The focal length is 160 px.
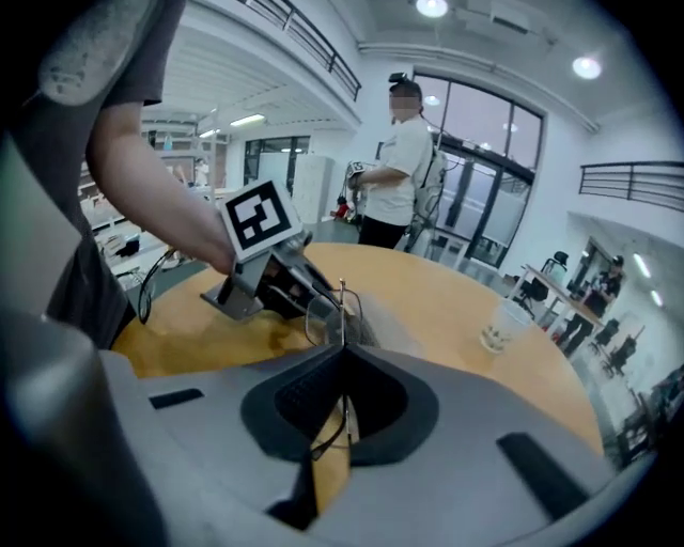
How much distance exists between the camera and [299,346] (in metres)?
0.209

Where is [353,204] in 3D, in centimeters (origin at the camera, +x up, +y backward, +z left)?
(159.2, -389.2, -22.5)

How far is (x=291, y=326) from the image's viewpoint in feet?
0.775

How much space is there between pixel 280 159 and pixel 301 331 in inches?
250.88

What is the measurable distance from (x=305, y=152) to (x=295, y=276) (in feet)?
18.875

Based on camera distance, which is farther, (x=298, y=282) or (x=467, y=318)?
(x=467, y=318)

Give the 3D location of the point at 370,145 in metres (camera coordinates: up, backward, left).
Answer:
(3.069, -3.462, -0.655)

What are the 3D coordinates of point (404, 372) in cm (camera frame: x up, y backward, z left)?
(-5.0, -6.7, -2.9)

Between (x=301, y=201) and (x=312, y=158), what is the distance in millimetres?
1226

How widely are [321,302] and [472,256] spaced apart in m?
4.799

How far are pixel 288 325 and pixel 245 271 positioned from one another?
132mm

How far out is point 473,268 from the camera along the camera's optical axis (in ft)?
10.286

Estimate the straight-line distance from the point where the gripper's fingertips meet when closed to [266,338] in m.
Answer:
0.153

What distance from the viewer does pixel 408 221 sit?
0.908 metres

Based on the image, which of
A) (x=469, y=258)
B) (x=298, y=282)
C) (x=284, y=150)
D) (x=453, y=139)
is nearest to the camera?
(x=298, y=282)

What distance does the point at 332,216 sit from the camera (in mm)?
4402

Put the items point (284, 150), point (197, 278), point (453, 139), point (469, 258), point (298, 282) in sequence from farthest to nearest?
point (284, 150) > point (469, 258) > point (453, 139) > point (197, 278) > point (298, 282)

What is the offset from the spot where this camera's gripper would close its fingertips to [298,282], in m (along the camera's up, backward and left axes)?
(0.038, -0.054, 0.039)

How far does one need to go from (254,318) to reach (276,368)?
0.663 ft

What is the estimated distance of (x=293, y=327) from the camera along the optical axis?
0.772 ft

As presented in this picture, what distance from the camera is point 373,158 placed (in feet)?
11.707

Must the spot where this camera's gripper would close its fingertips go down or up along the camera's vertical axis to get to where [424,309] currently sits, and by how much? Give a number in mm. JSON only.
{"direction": "down", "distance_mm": 37}

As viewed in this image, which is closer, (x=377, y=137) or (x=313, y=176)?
(x=377, y=137)

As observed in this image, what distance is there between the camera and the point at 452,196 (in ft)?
10.733

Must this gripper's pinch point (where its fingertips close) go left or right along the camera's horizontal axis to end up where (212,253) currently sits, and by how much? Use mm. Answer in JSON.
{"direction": "left", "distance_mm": 128}

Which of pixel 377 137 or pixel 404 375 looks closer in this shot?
pixel 404 375

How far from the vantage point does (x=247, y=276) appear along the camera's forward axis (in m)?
0.137
